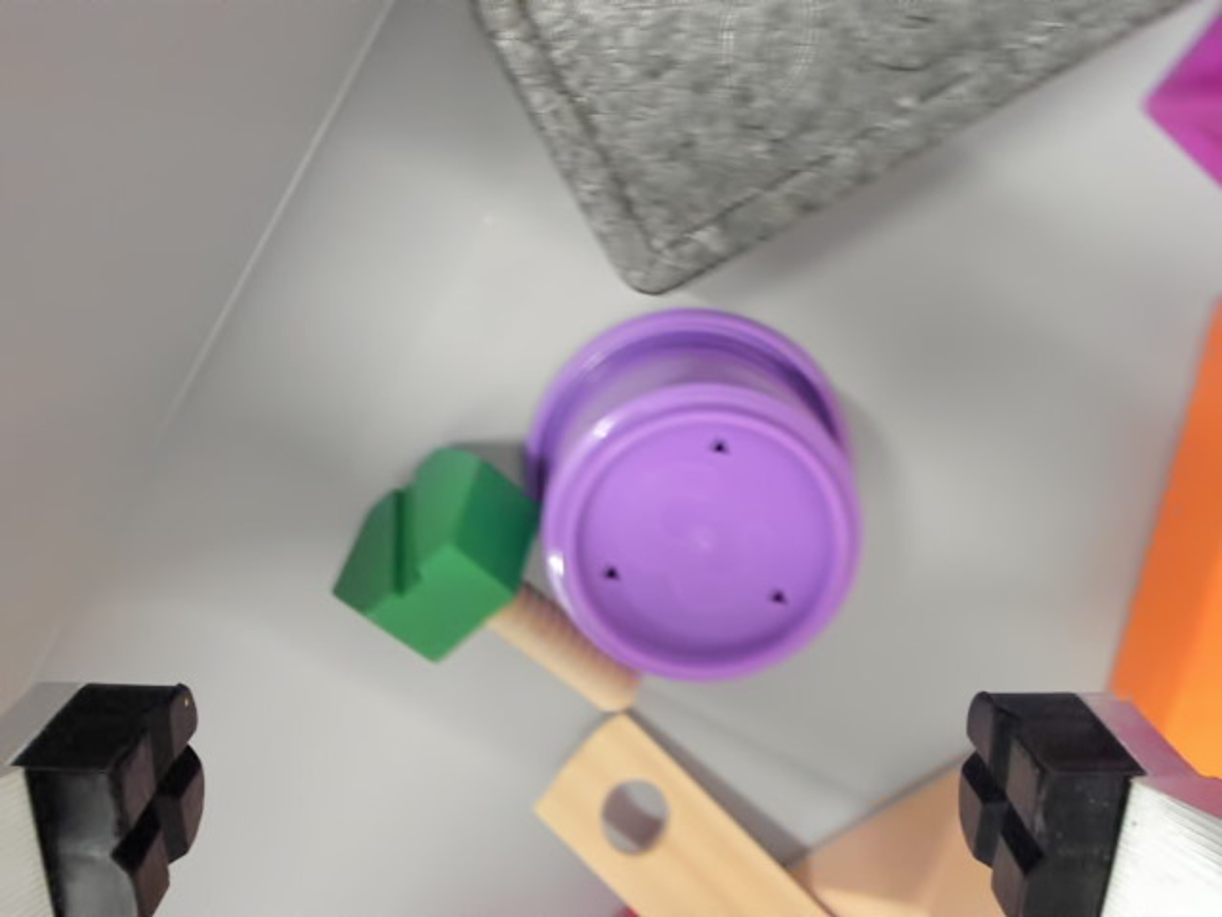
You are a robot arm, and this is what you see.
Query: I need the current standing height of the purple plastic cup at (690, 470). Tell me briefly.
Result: In this pose, the height of the purple plastic cup at (690, 470) is 3.5 cm.
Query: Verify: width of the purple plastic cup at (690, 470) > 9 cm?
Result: No.
